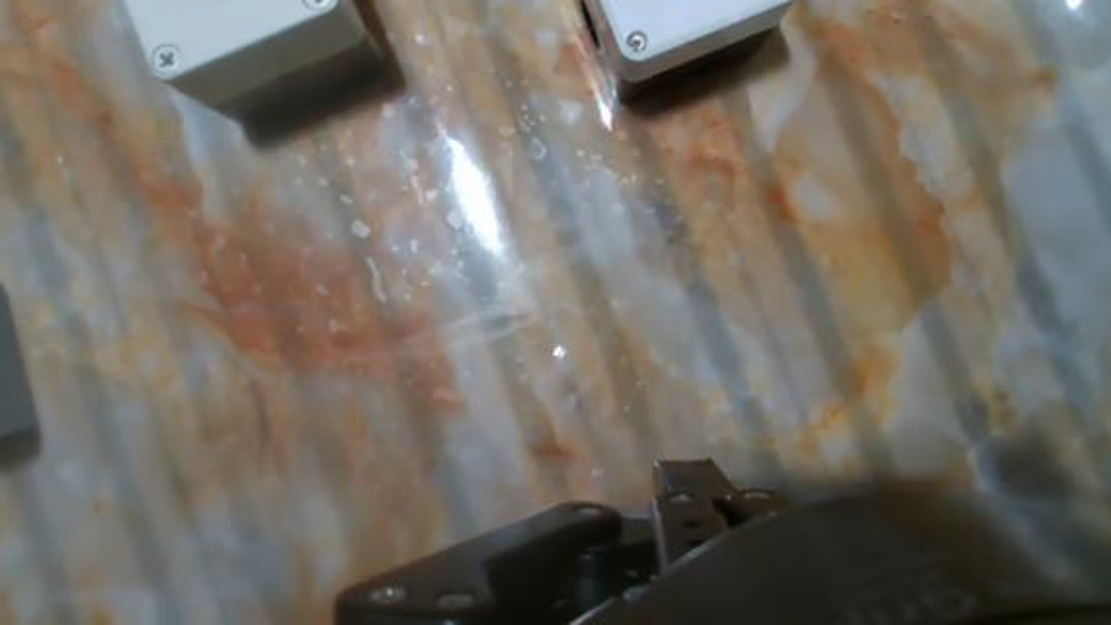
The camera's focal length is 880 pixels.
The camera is 0.396 m above the table.
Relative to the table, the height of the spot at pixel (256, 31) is 0.084 m.
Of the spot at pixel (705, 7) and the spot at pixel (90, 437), the spot at pixel (90, 437) is lower.
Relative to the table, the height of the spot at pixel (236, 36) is 0.084 m.
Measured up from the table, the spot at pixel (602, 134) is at 0.000 m.
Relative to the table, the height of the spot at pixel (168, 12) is 0.085 m.
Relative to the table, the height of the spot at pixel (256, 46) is 0.080 m.
